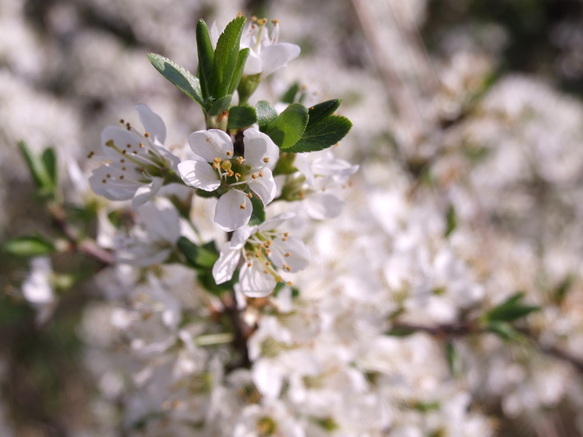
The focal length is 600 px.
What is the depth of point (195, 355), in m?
0.13
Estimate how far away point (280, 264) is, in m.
0.11
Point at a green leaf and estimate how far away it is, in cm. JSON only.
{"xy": [206, 62], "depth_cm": 9.6}
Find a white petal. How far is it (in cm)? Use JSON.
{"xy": [211, 144], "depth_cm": 9.7}
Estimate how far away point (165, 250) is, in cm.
11.7
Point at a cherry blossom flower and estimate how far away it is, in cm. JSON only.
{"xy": [231, 173], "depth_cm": 9.8}
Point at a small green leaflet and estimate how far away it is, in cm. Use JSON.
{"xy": [178, 77], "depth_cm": 9.5}
